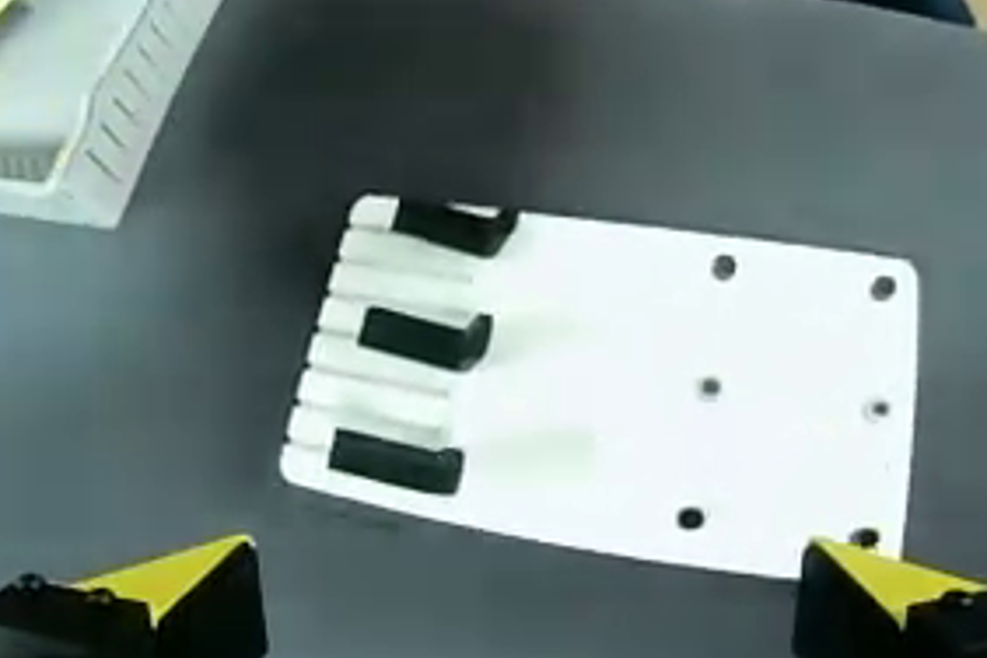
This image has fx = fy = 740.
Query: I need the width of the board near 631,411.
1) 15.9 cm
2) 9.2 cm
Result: 1
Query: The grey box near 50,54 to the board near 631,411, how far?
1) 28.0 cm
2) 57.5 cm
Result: 2
